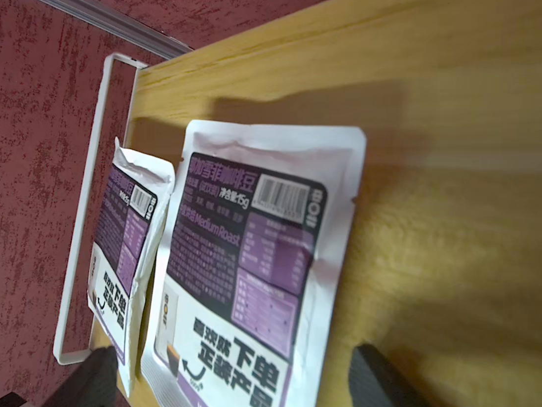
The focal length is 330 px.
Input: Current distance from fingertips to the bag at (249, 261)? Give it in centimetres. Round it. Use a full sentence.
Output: The bag at (249, 261) lies roughly 3 cm from the fingertips.
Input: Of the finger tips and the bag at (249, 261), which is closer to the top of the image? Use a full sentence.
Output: The bag at (249, 261) is nearer the top of the image than the finger tips.
